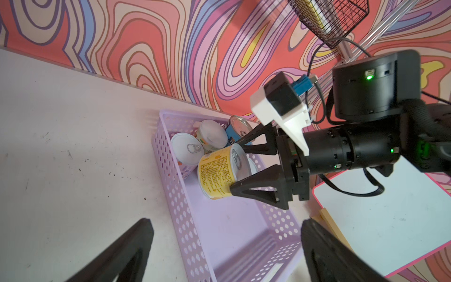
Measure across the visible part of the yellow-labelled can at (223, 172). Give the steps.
Real size ~ 8.8 cm
Endpoints: (200, 182), (248, 163)
Size in pixels = sqrt((248 - 200)**2 + (182 - 163)**2) = 52 px
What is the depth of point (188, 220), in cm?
23.6
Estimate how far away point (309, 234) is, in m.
0.09
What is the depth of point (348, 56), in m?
0.68
